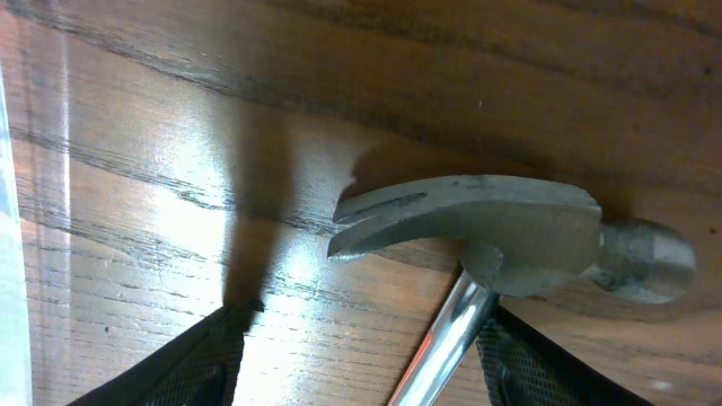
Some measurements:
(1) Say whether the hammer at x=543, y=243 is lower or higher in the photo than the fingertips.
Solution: higher
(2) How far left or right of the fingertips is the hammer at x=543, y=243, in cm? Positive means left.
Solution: -3
